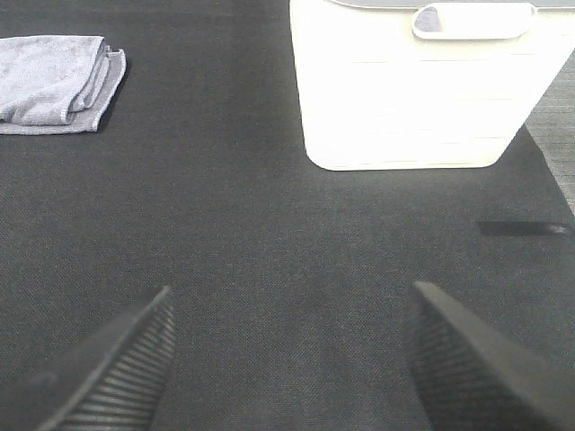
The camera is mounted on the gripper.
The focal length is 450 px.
Operator: Looking at this photo, what's the depth of the point at (x=232, y=300)? Answer in centimeters.
Robot: 38.3
Operator: the depth at the point at (x=424, y=241)? Answer in centimeters.
Robot: 42.7
Operator: How far is the point at (x=10, y=234) from me, looking through this camera? Answer in centimeters.
Robot: 41.8
